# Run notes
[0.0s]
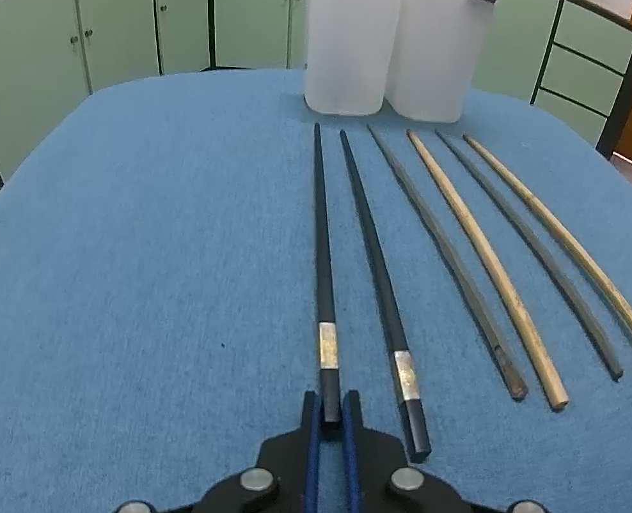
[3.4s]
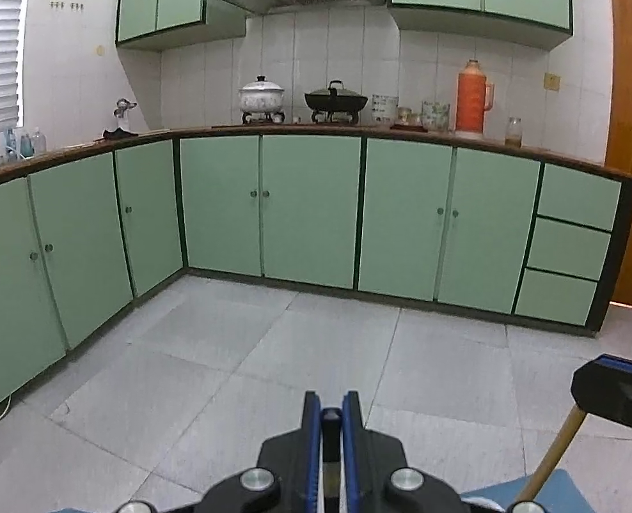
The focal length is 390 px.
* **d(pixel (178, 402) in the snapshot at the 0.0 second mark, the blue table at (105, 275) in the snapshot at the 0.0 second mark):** 8.2 cm.
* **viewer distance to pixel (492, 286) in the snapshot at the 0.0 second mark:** 17.7 cm.
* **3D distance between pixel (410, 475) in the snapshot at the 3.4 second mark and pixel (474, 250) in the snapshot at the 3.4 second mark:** 163.0 cm.
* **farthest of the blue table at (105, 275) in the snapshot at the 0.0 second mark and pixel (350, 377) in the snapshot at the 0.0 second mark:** The blue table at (105, 275) in the snapshot at the 0.0 second mark.
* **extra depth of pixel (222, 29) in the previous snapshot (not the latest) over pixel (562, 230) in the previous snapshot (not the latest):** 165.1 cm.
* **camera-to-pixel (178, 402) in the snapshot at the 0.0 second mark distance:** 12.6 cm.
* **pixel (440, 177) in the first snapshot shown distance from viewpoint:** 24.2 cm.
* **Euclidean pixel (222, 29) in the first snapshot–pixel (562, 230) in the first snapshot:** 217.0 cm.
